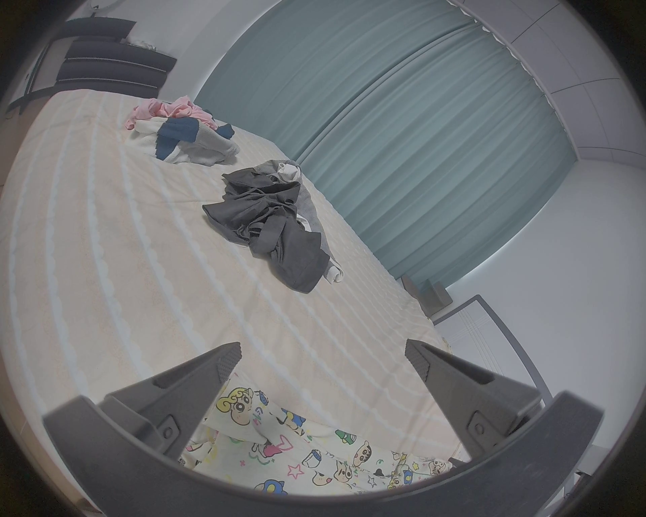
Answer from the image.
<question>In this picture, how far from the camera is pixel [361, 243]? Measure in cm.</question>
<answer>114.2</answer>
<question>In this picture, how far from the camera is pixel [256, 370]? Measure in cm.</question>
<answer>21.5</answer>
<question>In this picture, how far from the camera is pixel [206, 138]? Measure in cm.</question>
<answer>35.5</answer>
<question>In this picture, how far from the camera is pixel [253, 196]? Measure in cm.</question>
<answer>37.7</answer>
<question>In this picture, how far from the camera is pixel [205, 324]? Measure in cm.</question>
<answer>20.7</answer>
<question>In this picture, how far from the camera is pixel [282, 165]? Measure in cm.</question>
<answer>54.6</answer>
